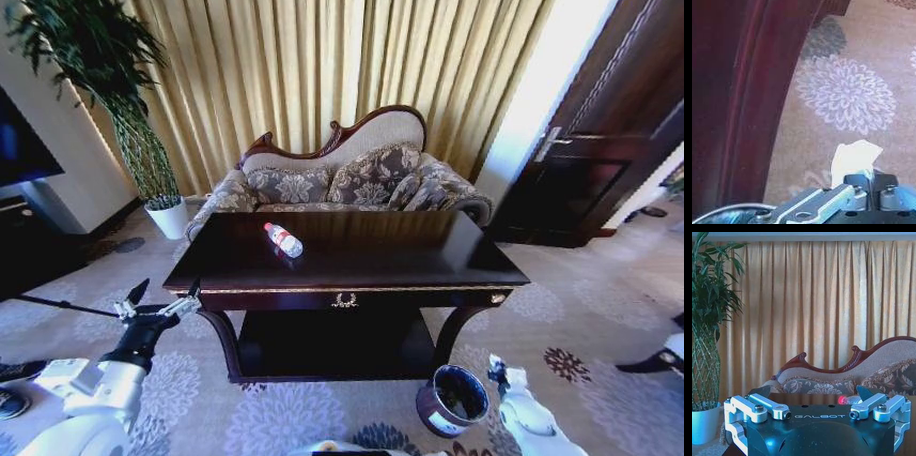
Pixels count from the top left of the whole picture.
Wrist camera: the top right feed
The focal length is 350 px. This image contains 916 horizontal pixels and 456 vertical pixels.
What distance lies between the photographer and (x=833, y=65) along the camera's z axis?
1139mm

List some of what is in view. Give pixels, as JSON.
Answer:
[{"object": "crumpled white paper wad", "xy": [855, 153]}]

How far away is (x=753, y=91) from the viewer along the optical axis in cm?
44.2

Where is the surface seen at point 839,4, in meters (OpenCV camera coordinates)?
(0.120, -0.358, 1.162)

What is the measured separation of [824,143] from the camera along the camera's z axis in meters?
0.91

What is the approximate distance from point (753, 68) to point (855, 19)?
1050mm

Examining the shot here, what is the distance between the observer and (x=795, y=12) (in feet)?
1.19

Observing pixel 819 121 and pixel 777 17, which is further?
pixel 819 121

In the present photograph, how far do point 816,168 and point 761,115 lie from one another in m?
0.41

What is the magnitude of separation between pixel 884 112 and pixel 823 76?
218mm

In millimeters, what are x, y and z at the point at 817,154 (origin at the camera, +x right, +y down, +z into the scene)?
(37, 105, 880)

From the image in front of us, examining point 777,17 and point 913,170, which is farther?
point 913,170

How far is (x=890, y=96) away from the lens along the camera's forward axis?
44.24 inches

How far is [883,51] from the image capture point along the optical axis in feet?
4.23

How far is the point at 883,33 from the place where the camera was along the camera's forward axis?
4.528ft

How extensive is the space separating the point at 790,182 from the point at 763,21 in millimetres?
507

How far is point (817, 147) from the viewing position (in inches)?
35.27
